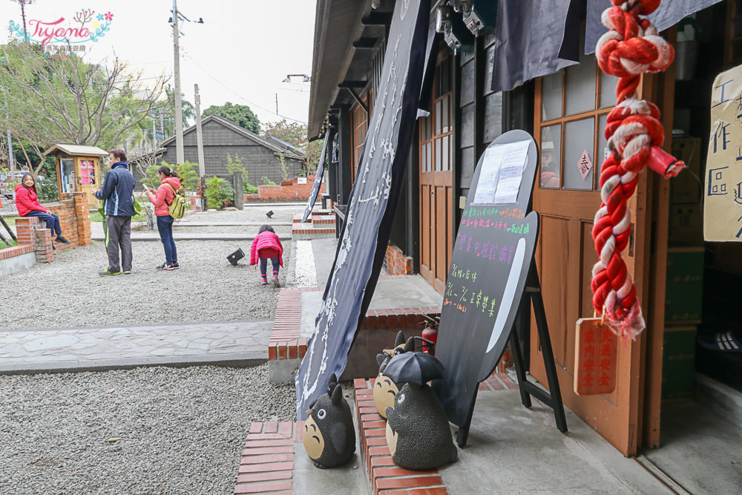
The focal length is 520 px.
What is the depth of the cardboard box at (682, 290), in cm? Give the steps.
Edges: (685, 247), (683, 324)
Physical size ≈ 39.4 cm
Size in the image = √((685 − 683)² + (324 − 247)²) = 77 px
Depth = focal length × physical size ÷ size in the image = 520 × 39.4 ÷ 77 = 266.1 cm
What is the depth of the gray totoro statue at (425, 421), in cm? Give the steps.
Edges: (421, 384), (421, 470)
Physical size ≈ 33.5 cm
Size in the image = 470 − 384 = 86 px
Depth = focal length × physical size ÷ size in the image = 520 × 33.5 ÷ 86 = 202.6 cm
